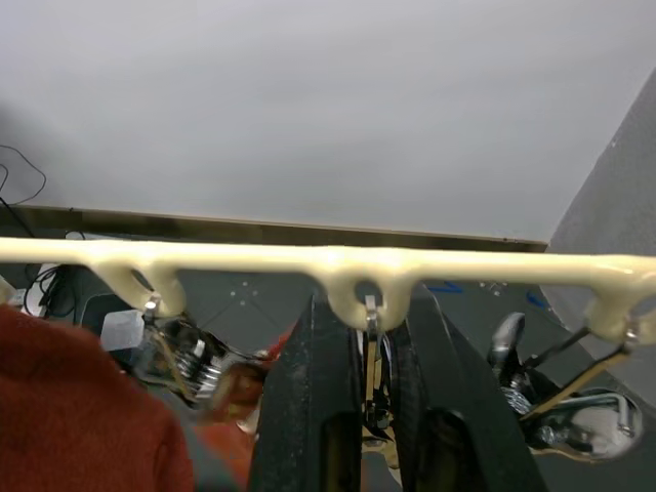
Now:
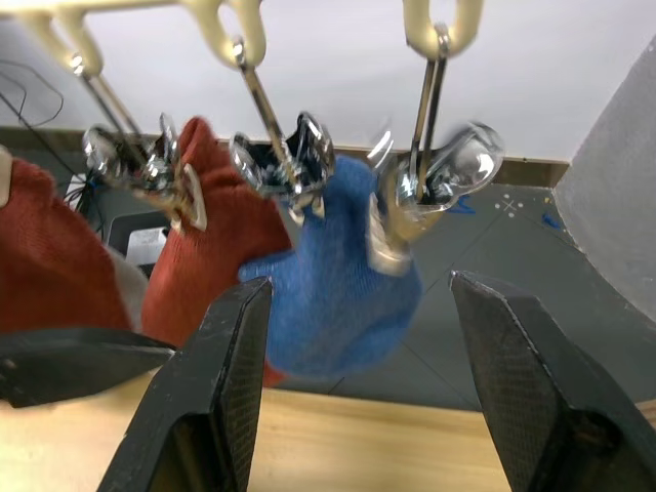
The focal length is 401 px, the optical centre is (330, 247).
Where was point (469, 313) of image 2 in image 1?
on the gripper
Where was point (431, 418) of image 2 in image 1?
out of view
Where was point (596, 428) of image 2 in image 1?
on the gripper
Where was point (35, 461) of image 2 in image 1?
out of view
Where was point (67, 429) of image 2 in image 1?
out of view
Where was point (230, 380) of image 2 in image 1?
on the gripper
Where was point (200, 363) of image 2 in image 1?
on the gripper
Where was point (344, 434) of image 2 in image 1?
out of view
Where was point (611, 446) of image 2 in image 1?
on the gripper
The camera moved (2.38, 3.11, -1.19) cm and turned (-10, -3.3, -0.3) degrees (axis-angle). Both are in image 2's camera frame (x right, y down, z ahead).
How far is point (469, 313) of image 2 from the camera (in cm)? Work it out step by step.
In image 1: it moves with the camera, so can't triangulate
Estimated depth ≈ 9.3 cm
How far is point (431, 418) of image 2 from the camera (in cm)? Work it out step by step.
In image 1: out of view, so can't triangulate
Estimated depth ≈ 26.8 cm
